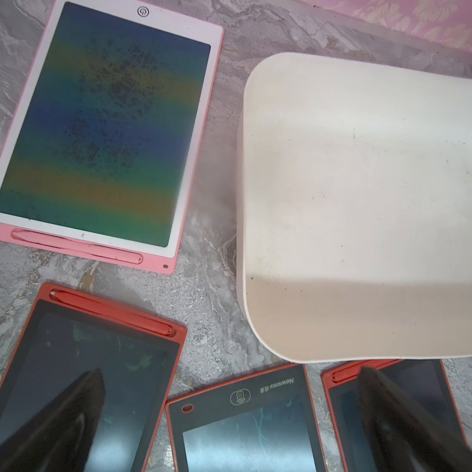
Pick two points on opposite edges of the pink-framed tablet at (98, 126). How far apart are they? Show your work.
Physical size ≈ 18.9 cm
Edges: (16, 109), (198, 147)
Size in pixels = √((198 - 16)² + (147 - 109)²) = 186 px
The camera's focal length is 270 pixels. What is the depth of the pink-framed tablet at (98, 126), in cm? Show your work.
Distance from the camera = focal length · physical size / size in pixels = 270 · 18.9 / 186 = 27.4 cm
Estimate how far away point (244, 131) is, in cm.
22.4
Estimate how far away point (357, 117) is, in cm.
32.5
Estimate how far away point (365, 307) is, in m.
0.291
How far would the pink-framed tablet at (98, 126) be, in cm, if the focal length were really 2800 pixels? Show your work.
Distance from the camera = focal length · physical size / size in pixels = 2800 · 18.9 / 186 = 284.5 cm
